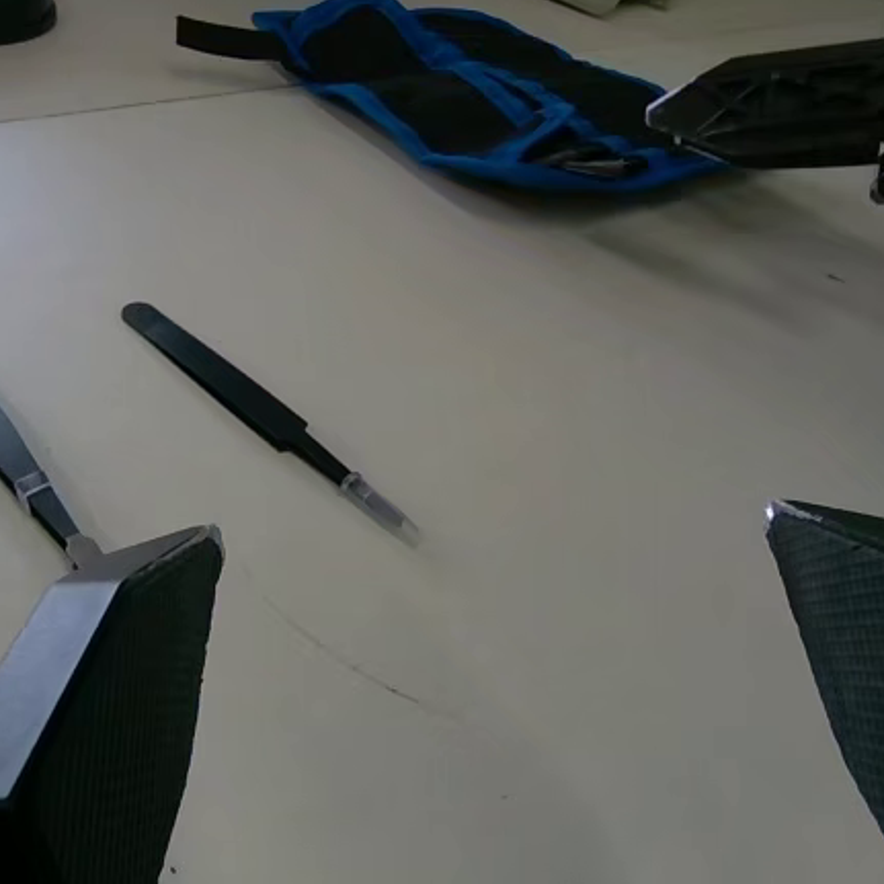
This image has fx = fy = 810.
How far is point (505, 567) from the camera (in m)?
0.184
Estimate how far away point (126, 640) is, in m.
0.071
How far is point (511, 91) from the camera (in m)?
0.356
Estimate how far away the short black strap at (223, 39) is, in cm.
34.2
